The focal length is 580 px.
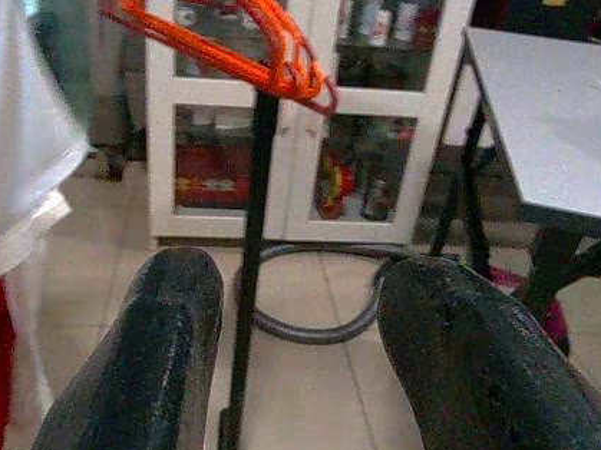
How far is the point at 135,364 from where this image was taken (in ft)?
0.21

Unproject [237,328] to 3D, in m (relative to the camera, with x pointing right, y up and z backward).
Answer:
(-0.083, -0.135, -0.746)

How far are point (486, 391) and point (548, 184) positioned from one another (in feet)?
1.65

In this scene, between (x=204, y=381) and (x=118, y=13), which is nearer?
(x=204, y=381)

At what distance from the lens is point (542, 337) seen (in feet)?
0.24

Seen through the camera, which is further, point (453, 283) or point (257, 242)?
point (257, 242)

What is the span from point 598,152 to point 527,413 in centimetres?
61.3

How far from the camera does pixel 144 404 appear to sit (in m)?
0.06

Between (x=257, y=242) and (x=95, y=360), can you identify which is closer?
(x=95, y=360)

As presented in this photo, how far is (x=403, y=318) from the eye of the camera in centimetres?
9.5

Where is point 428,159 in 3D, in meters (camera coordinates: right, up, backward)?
(0.320, 0.166, -1.483)

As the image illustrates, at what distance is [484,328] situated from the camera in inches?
2.90

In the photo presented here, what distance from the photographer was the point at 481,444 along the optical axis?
6.8 cm

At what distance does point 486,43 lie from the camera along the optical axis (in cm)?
97.4

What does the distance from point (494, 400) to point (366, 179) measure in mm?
1479

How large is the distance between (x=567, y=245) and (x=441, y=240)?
719mm

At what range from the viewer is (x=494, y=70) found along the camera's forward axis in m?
0.83

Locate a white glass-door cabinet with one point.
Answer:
[326, 22]
